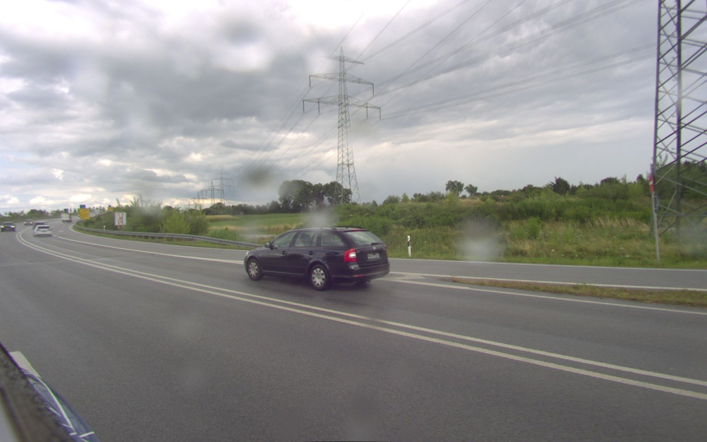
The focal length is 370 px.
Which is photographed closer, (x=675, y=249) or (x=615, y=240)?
(x=675, y=249)

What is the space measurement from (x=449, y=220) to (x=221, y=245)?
2764 centimetres

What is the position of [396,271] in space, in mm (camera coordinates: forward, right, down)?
(7085, 932, 970)

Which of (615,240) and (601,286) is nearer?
(601,286)

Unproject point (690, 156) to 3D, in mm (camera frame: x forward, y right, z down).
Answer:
(18925, 17650, -3165)

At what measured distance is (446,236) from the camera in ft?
81.0

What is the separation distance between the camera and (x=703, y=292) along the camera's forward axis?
7543 millimetres

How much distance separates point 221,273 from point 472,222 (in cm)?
3688

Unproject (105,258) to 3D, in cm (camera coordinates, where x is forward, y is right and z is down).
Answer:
(1868, -1233, 188)

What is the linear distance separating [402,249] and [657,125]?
2155cm

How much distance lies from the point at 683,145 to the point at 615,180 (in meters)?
41.8

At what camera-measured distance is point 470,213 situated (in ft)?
146

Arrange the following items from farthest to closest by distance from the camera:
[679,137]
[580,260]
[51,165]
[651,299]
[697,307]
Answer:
[679,137] → [580,260] → [651,299] → [697,307] → [51,165]

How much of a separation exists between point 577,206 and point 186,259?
44.0 metres

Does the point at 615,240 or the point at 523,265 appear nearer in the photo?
the point at 523,265

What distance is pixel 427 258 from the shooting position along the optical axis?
7059 mm

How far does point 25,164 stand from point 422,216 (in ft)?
149

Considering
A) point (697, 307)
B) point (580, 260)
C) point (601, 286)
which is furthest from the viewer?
point (580, 260)

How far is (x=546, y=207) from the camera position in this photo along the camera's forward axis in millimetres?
44609

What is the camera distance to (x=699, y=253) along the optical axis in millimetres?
15122

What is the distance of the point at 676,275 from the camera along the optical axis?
10.8 meters

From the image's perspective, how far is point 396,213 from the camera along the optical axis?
5048 centimetres

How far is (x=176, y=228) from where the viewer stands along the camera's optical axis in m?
42.5
